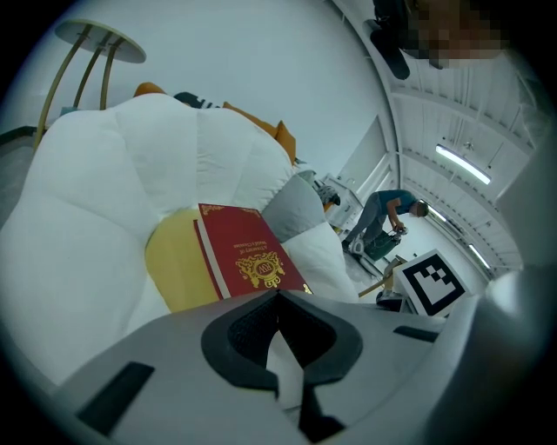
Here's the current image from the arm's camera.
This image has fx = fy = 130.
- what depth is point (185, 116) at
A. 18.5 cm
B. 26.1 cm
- B
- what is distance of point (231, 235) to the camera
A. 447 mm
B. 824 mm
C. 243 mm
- C
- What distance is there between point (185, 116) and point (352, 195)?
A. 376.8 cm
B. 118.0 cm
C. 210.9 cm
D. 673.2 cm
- C
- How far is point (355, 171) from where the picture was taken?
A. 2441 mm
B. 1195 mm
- A
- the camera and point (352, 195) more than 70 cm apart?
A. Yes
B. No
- A
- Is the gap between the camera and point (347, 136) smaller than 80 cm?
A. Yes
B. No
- B
